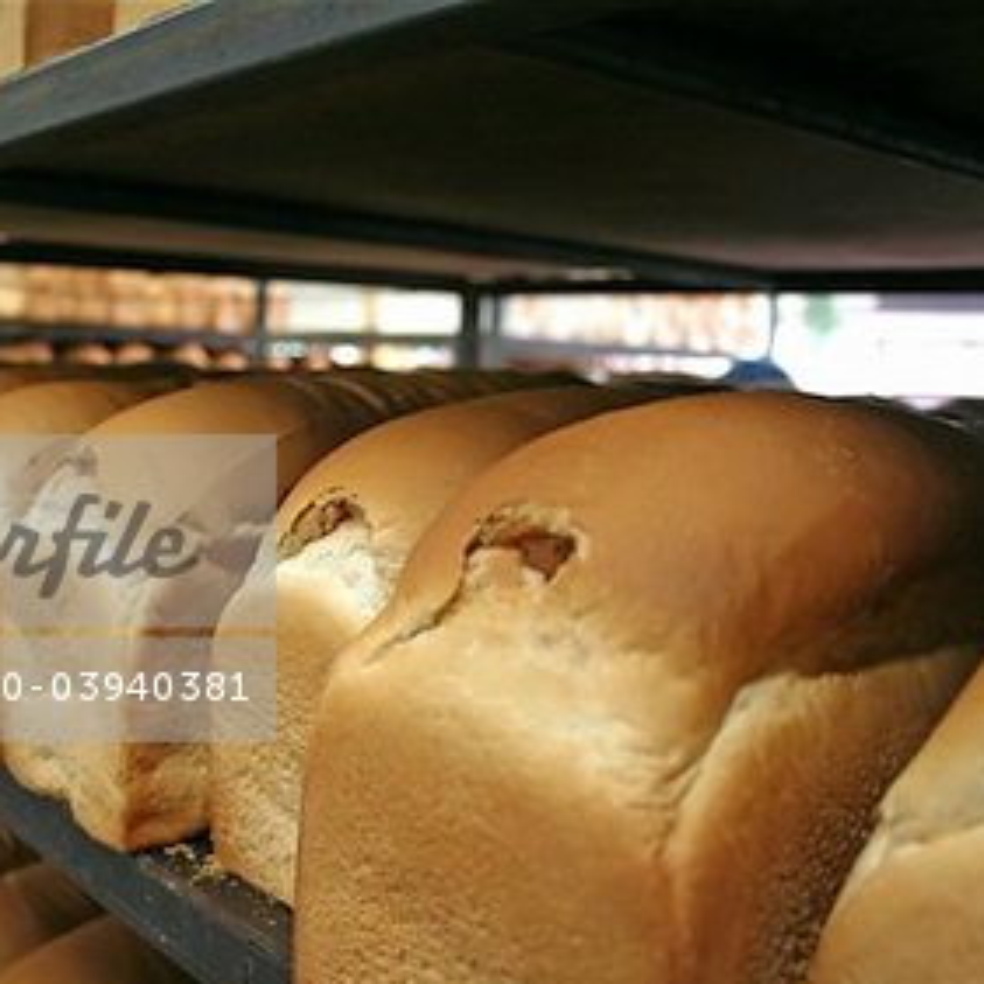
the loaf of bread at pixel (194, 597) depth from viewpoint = 0.611 m
